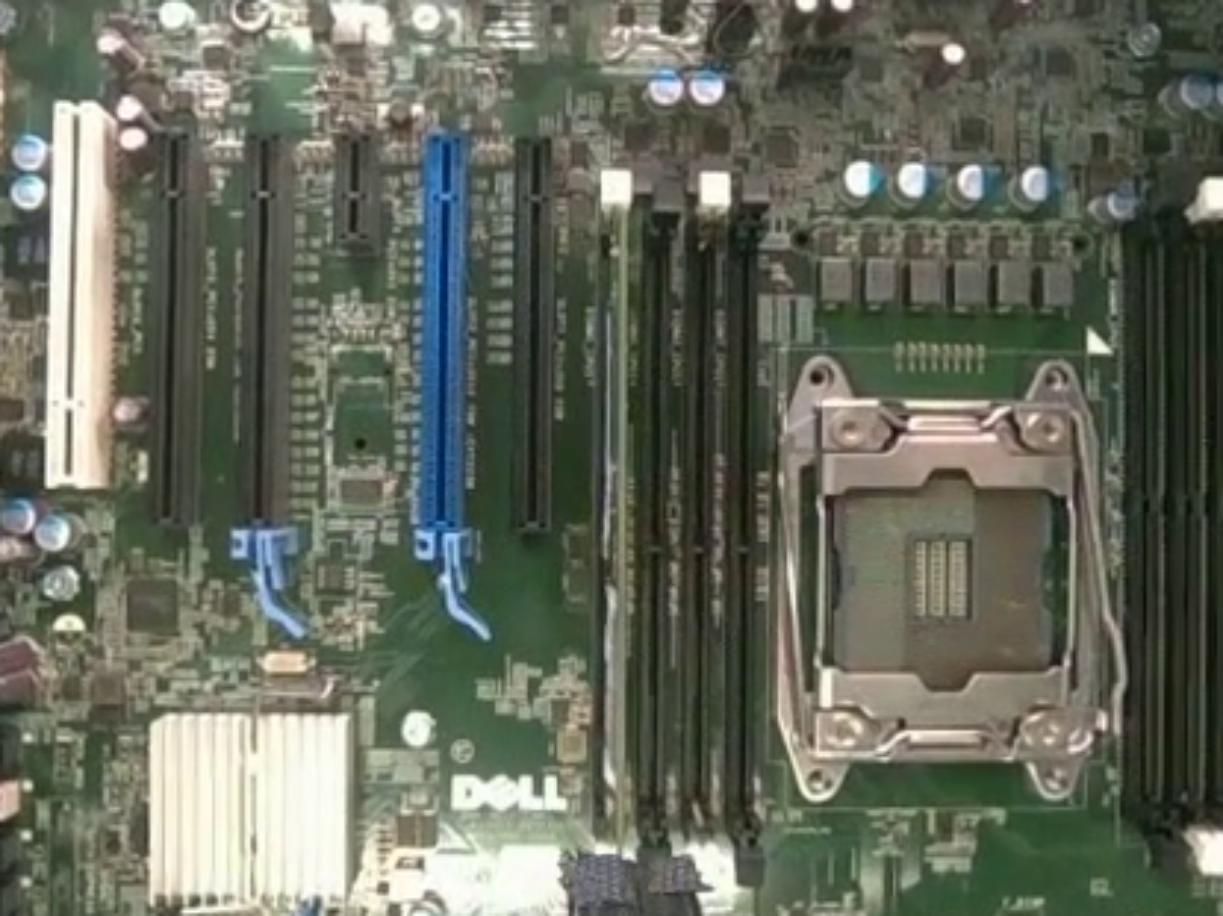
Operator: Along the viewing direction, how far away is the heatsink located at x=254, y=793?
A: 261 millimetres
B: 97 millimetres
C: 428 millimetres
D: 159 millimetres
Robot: A
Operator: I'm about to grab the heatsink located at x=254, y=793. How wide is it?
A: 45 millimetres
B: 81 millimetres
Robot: A
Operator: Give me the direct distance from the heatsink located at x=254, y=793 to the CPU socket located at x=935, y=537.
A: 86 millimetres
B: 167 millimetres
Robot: B
